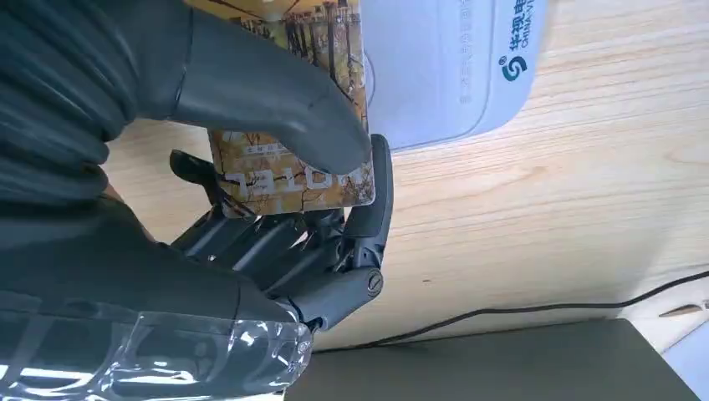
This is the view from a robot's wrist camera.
Along the viewing direction, how far away is the spot at pixel column 235, row 170? Round it. Around 12 centimetres.
Which one is more in the foreground, the spot at pixel column 365, row 186 or the spot at pixel column 195, row 139? the spot at pixel column 365, row 186
What's the depth of the spot at pixel column 359, row 256 in this frame? Round it. 13 centimetres or so.
Depth of the spot at pixel column 328, row 266 from the viewer? Round it. About 13 centimetres from the camera.
